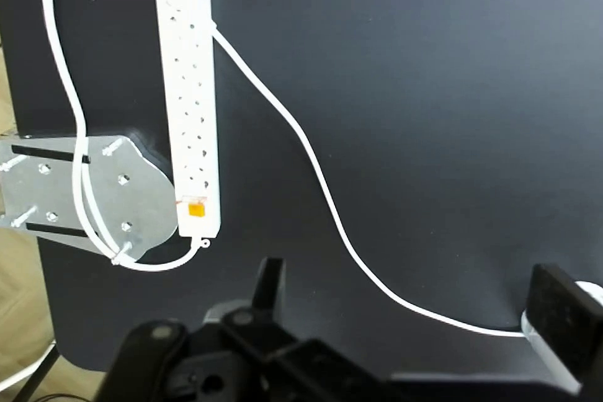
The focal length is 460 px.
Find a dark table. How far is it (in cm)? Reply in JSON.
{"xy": [451, 156], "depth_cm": 59.6}
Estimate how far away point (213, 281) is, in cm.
69.4
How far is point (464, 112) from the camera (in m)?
0.57
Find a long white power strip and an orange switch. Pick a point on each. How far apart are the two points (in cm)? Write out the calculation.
Long white power strip: pixel (194, 111), depth ~ 55.2 cm
Orange switch: pixel (196, 209), depth ~ 59.5 cm
Gap in the image plane ~ 11.9 cm
Depth gap = 59.5 - 55.2 = 4.3 cm
Straight-line distance = sqrt(gap in the image plane**2 + depth gap**2) = sqrt(11.9**2 + 4.3**2) = 12.7 cm
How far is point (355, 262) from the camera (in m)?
0.68
